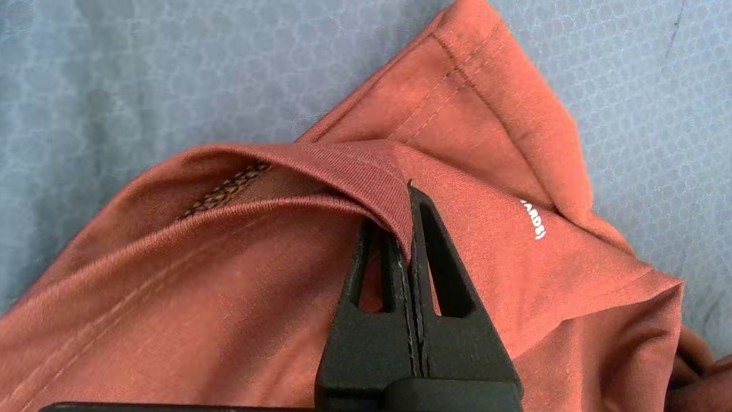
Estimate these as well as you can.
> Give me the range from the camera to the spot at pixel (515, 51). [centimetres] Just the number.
13.9
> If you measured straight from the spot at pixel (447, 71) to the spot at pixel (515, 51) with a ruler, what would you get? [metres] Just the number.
0.026
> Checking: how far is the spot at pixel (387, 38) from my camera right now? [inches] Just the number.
5.6
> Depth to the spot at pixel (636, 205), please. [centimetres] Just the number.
19.6
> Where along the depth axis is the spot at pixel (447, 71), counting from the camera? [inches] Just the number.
5.5
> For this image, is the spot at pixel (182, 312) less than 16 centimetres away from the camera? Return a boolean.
true
